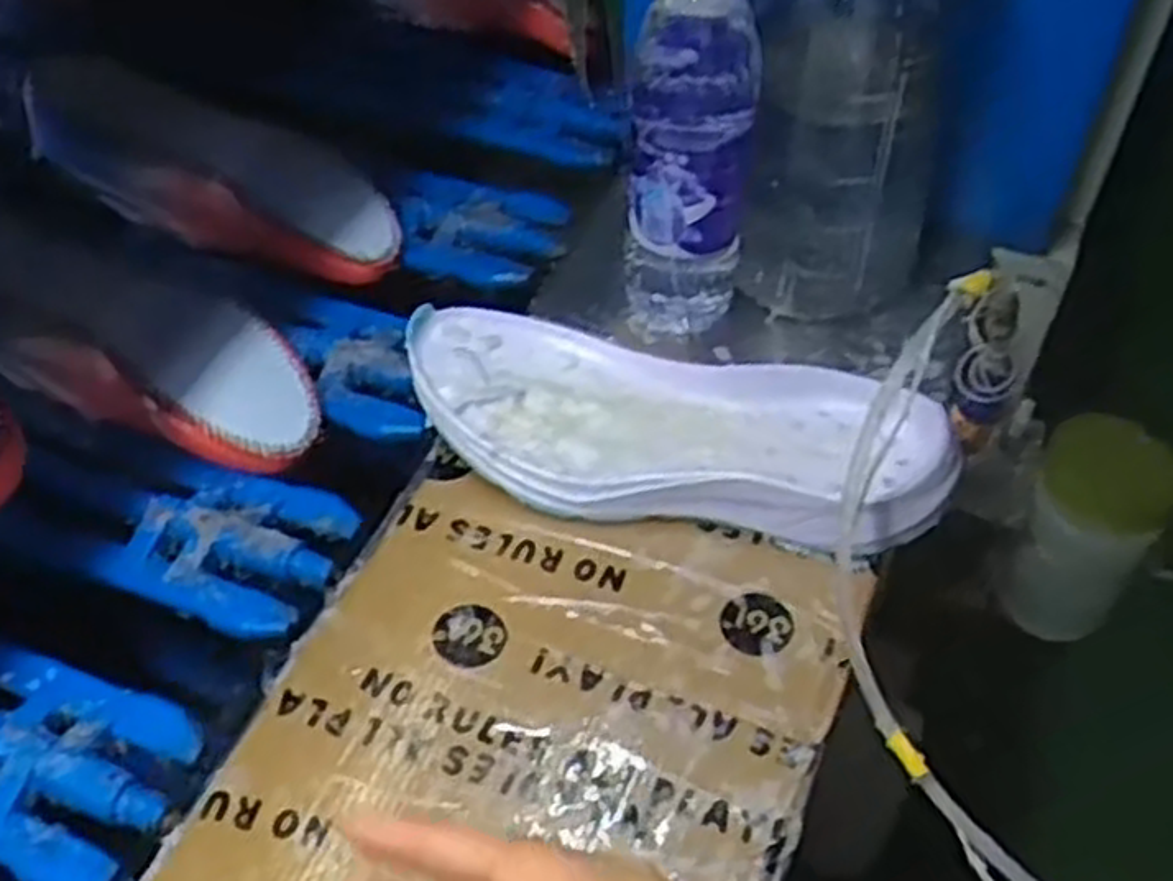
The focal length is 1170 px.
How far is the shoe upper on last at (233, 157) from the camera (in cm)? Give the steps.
Opposite edges: (23, 104), (400, 249)
True span: about 26.5 cm
Span in pixels = sqrt((400 - 23)^2 + (249 - 104)^2) = 404 px
Distance = focal length * true span / span in pixels = 1170 * 26.5 / 404 = 76.7 cm
